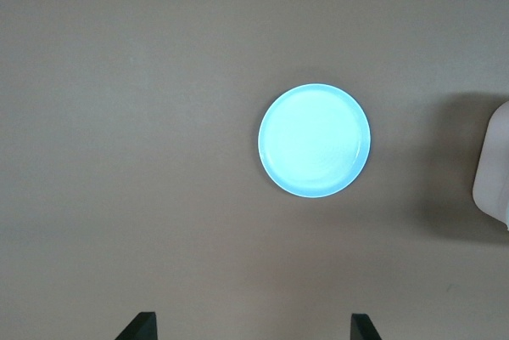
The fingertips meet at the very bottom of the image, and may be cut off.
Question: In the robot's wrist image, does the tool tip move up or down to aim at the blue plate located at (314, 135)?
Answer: up

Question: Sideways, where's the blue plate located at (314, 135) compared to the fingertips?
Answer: right 7.8cm

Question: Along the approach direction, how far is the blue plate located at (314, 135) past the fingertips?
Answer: about 40.9cm

